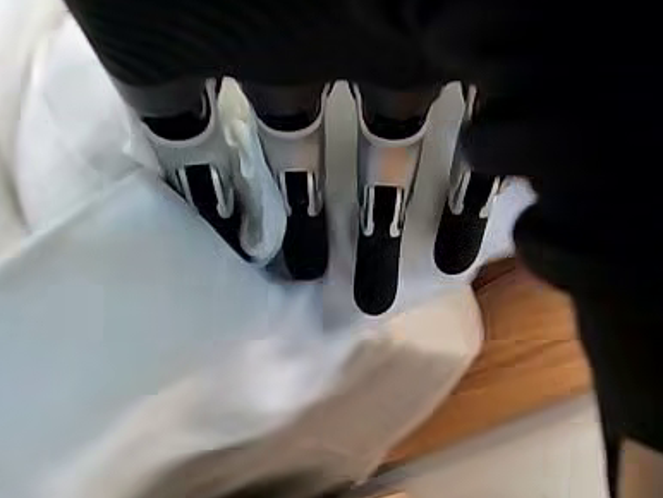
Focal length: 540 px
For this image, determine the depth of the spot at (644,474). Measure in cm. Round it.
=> The depth is 6 centimetres.
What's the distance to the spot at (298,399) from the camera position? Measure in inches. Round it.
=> Maybe 6 inches.
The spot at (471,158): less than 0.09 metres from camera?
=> yes
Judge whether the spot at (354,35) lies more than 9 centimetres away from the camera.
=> no
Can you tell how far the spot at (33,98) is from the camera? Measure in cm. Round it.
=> About 15 centimetres from the camera.
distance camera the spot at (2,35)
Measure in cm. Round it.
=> Estimated at 17 centimetres.
